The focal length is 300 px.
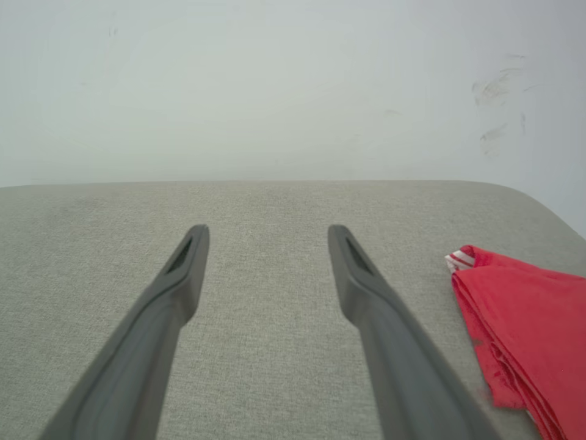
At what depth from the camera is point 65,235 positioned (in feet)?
1.227

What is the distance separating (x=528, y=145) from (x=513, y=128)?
54 millimetres

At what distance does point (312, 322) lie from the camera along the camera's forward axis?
26.5cm

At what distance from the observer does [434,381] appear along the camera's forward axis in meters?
0.059

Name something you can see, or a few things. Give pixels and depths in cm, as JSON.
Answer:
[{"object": "garment", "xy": [564, 342], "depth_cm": 22.6}]

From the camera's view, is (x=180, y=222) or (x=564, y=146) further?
(x=564, y=146)

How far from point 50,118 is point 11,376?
68.2 centimetres

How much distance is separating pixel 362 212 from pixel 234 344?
24.4 cm

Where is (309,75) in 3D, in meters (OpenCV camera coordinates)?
(0.032, -0.286, 0.594)

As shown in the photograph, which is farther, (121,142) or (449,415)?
(121,142)

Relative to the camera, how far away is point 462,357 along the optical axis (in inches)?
9.62

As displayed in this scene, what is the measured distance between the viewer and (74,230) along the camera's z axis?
0.384 meters

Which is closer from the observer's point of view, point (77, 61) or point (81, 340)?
point (81, 340)

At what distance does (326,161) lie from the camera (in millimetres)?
684

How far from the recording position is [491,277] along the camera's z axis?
0.270m

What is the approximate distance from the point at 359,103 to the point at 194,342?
548 millimetres

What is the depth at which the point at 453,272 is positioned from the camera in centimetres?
28.2

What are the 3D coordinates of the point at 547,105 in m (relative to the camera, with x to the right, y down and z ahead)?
(0.494, -0.223, 0.606)
